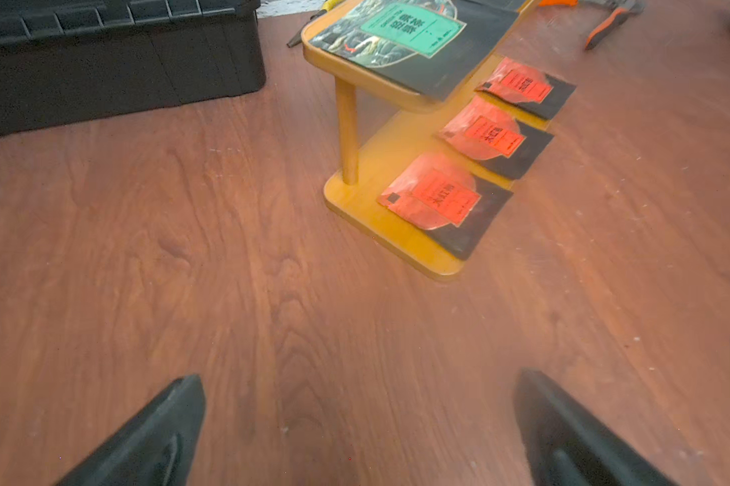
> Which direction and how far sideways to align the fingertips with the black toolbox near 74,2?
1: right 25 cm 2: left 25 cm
2
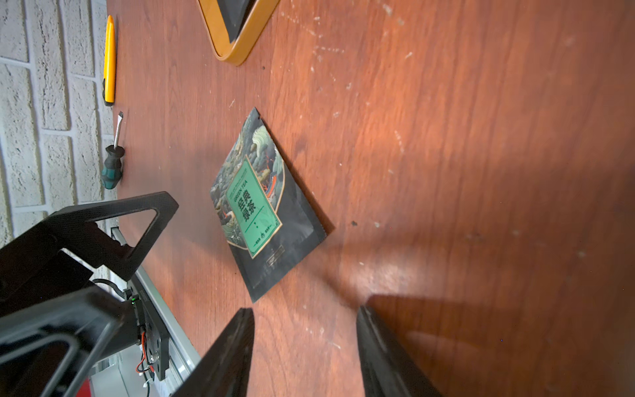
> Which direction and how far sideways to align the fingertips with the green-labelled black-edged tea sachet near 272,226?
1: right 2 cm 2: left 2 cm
2
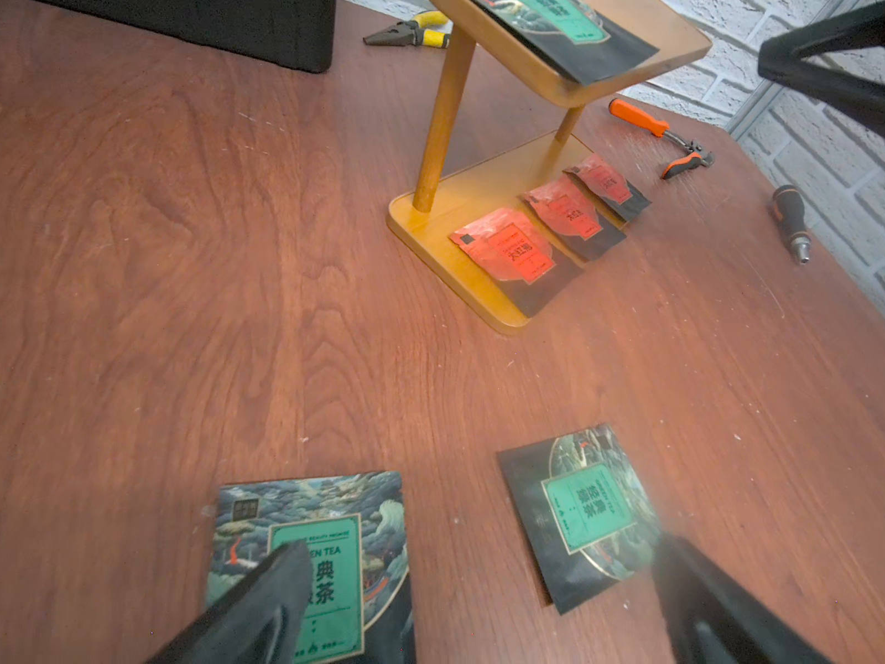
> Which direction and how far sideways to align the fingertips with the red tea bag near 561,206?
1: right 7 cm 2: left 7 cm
1
